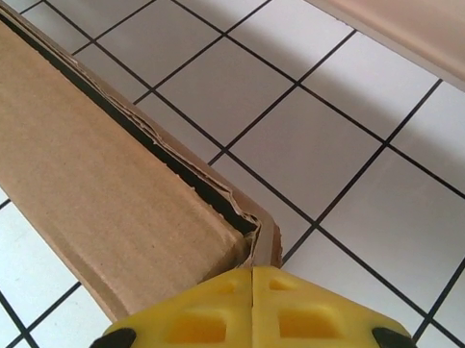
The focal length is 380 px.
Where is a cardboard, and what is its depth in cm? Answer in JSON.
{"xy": [143, 221], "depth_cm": 12.9}
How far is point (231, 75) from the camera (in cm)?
37.6
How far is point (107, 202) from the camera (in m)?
0.133
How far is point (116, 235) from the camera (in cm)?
12.6
